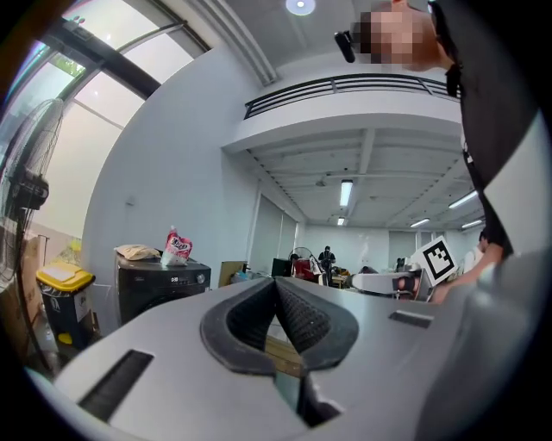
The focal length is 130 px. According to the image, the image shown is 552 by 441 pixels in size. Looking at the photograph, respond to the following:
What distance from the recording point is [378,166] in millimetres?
1883

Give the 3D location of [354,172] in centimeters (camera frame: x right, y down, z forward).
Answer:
(155.0, -85.7, 220.7)

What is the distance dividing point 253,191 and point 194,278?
2.061 metres

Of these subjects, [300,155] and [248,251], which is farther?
[248,251]

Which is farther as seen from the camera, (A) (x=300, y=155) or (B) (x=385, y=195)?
(B) (x=385, y=195)

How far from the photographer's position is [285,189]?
3.448 m

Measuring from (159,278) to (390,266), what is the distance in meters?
6.888

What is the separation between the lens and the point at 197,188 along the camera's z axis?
57.55 inches

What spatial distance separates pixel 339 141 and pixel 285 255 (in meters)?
3.949

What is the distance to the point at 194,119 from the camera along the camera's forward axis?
1.271 meters

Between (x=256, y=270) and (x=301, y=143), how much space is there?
2845 millimetres

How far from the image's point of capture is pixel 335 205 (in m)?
3.908

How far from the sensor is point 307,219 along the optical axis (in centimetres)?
588.1

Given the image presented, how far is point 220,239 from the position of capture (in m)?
1.845

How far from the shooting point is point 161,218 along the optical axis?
1.095m

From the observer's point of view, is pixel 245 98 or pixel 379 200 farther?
pixel 379 200

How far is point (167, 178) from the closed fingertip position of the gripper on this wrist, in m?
1.584

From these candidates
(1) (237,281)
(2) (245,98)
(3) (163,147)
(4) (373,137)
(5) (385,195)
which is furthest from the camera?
(5) (385,195)

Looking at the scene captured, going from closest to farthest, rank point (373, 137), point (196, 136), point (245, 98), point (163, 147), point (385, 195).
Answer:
1. point (163, 147)
2. point (373, 137)
3. point (196, 136)
4. point (245, 98)
5. point (385, 195)

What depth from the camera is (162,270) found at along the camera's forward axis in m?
0.552

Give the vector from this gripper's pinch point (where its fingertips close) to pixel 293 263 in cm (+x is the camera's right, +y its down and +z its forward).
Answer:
(43.9, 98.8, 269.3)

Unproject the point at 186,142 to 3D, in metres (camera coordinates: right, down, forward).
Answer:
(-1.034, -0.887, 1.251)

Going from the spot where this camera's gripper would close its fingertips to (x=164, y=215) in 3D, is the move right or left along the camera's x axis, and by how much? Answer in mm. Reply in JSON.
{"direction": "left", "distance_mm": 1149}

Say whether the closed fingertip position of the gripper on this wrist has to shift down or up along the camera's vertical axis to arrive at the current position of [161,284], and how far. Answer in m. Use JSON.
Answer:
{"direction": "down", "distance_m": 0.313}

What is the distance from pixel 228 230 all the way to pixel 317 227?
4612 millimetres

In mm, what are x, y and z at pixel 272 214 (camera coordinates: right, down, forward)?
(-46, -57, 3603)

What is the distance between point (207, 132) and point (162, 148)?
0.697 m
